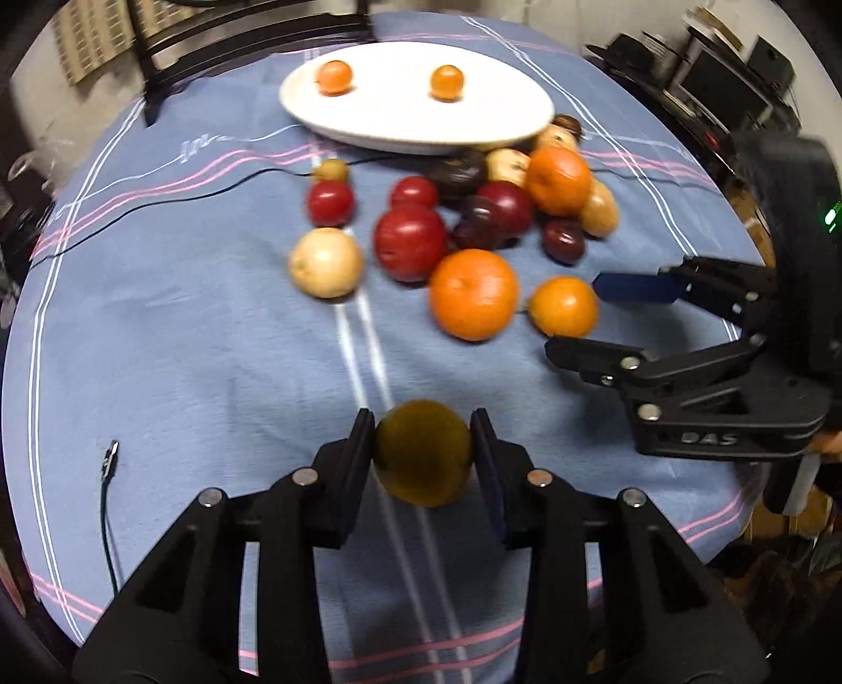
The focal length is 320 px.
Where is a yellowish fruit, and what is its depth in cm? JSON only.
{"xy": [422, 454], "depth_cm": 10.1}
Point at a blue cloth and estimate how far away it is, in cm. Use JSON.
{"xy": [171, 335], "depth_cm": 15.2}
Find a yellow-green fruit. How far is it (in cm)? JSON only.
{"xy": [331, 169], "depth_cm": 18.8}
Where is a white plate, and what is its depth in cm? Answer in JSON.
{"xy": [387, 110], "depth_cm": 24.3}
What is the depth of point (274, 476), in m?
0.131
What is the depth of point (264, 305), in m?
0.165
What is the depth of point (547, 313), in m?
0.160
